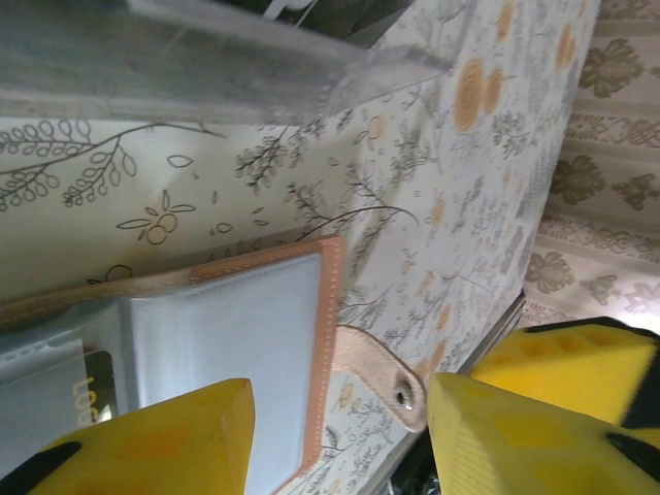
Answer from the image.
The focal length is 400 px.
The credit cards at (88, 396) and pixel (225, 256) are 2 inches apart.
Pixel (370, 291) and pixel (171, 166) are 5 inches apart.
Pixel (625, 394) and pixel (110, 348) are 6 inches apart.
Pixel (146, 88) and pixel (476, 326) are 16 inches apart.
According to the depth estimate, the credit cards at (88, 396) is 3 inches from the camera.
